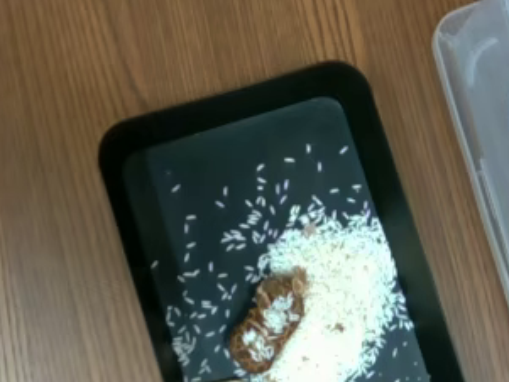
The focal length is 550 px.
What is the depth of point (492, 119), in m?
0.40
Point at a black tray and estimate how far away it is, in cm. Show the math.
Position in the image: (198, 144)
Endpoints: (150, 333), (422, 251)
Span in pixels = √((422 - 150)² + (333 - 251)²) = 284 px
True span ≈ 19.9 cm
Depth = focal length · true span / span in pixels = 550 · 19.9 / 284 = 38.5 cm
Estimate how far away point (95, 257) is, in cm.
39.2
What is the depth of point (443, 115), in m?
0.40
